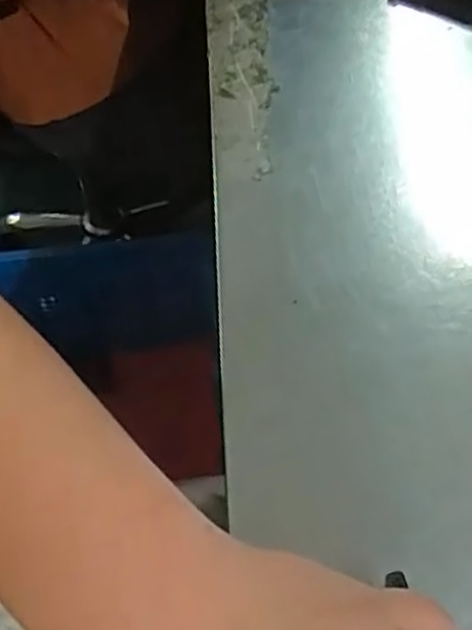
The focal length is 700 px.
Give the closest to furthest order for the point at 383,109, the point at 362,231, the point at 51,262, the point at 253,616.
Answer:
the point at 253,616 < the point at 362,231 < the point at 383,109 < the point at 51,262

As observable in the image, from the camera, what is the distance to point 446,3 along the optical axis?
18.59 inches

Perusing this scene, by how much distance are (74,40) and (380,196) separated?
438 millimetres

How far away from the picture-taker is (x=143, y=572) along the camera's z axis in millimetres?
233

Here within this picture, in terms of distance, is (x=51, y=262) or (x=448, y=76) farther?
(x=51, y=262)

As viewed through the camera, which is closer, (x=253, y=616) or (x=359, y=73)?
(x=253, y=616)

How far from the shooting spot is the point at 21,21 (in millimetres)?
681

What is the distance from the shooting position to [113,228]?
3.934 feet

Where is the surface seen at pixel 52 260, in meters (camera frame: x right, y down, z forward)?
(-0.253, -0.076, 0.974)

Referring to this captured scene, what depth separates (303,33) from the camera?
46.7cm

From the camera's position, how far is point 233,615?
0.754 feet

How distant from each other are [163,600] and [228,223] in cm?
21.6

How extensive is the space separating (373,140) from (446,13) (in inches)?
5.36

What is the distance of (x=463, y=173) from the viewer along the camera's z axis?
0.40m

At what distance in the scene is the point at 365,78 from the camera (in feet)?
1.45

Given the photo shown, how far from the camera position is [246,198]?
0.40m

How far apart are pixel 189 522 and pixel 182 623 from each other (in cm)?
3.3

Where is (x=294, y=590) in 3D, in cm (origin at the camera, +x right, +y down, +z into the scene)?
(2.0, 9.1, 23.8)

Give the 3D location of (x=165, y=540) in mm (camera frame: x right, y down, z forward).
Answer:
(-23, 75, 240)

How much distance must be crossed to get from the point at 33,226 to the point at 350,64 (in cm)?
95.9

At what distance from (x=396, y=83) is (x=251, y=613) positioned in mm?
334

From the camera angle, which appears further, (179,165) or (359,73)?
(179,165)

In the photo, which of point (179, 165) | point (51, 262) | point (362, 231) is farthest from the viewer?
point (51, 262)
